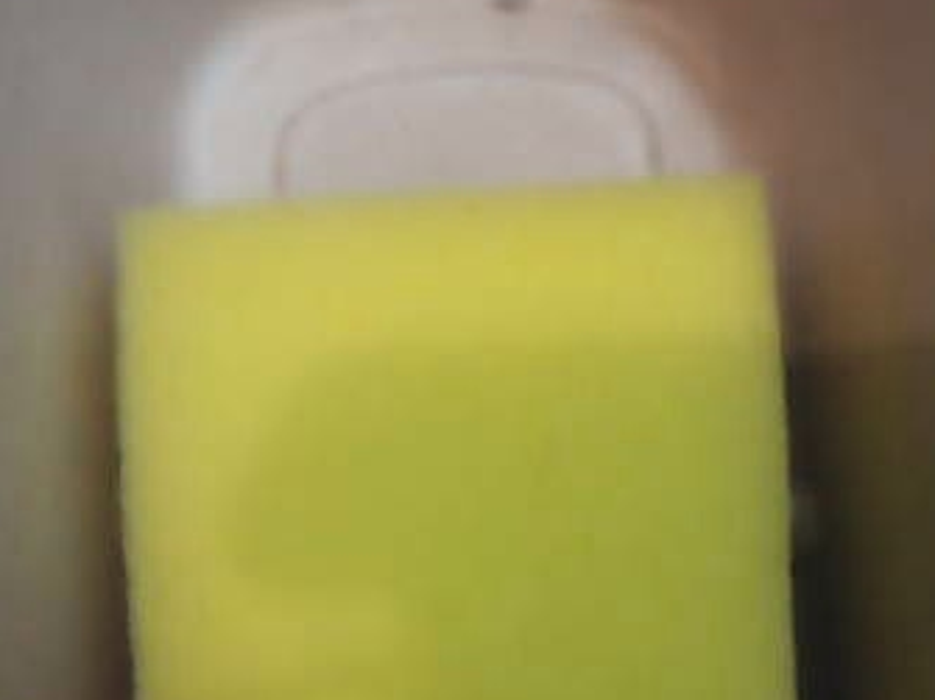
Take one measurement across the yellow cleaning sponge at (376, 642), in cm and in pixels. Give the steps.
Physical size ≈ 6.2 cm
Edges: (133, 650), (791, 629)
Size in the image = √((791 - 133)² + (650 - 629)²) = 658 px
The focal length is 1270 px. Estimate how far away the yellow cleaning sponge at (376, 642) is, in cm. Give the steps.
Depth = focal length × physical size / size in the image = 1270 × 6.2 / 658 = 12.0 cm
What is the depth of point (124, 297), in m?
0.13
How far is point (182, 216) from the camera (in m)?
0.13
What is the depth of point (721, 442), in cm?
12.2
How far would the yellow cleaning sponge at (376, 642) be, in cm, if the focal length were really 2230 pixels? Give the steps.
Depth = focal length × physical size / size in the image = 2230 × 6.2 / 658 = 21.0 cm
